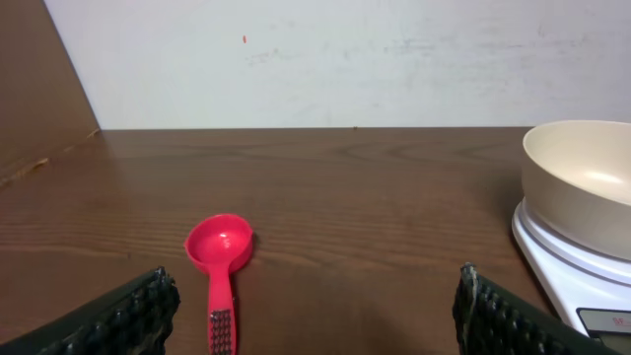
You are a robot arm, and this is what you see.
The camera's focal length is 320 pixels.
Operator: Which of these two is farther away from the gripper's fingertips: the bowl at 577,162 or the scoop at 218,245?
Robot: bowl
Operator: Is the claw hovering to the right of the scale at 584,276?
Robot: no
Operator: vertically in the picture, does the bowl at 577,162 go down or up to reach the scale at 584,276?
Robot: down
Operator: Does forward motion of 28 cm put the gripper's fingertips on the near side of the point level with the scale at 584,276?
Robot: no
